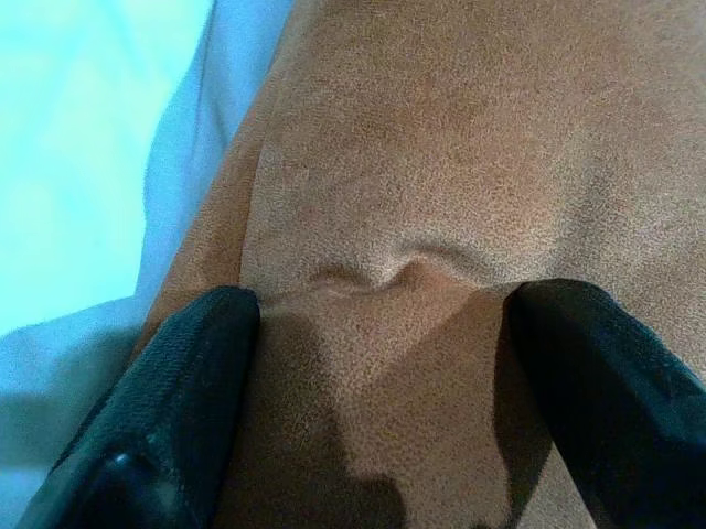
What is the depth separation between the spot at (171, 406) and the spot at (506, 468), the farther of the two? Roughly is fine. About 2 cm.
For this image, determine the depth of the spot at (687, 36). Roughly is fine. About 11 cm.
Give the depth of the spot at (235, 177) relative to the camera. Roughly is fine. About 11 cm.
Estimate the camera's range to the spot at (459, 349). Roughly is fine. About 9 cm.
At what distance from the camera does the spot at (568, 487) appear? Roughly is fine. About 9 cm.
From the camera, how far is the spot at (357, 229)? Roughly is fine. About 9 cm.
